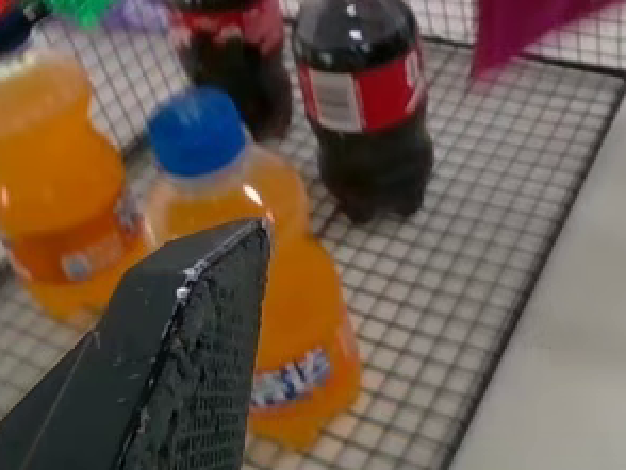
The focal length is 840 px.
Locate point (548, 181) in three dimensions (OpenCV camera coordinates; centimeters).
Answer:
(12.2, -2.8, 42.5)

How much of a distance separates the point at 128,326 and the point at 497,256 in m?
0.340

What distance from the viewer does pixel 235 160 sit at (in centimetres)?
26.0

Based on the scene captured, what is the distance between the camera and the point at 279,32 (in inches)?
17.07

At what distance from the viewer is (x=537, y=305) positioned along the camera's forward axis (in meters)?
0.373

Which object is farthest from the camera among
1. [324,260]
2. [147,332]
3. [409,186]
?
[409,186]

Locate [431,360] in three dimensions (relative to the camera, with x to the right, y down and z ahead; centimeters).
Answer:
(5.1, 5.4, 36.4)

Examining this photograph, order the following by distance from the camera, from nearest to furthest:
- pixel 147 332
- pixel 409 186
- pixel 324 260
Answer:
pixel 147 332 < pixel 324 260 < pixel 409 186

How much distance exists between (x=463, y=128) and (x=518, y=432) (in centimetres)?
19.5

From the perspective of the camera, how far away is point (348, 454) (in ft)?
1.111

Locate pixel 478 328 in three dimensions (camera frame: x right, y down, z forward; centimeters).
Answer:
(7.3, 4.2, 37.1)

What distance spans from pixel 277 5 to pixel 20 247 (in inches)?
6.75

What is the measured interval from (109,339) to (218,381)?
1.4 cm

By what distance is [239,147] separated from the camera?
26.0 centimetres

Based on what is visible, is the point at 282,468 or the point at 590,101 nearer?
the point at 282,468

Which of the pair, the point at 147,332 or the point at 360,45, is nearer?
the point at 147,332

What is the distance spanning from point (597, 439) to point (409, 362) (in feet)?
0.277

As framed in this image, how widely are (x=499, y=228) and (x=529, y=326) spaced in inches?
2.40

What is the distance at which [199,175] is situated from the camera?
0.842 feet

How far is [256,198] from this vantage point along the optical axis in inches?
10.65

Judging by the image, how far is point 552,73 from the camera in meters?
0.483

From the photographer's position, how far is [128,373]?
69 millimetres

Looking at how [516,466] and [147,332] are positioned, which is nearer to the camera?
[147,332]
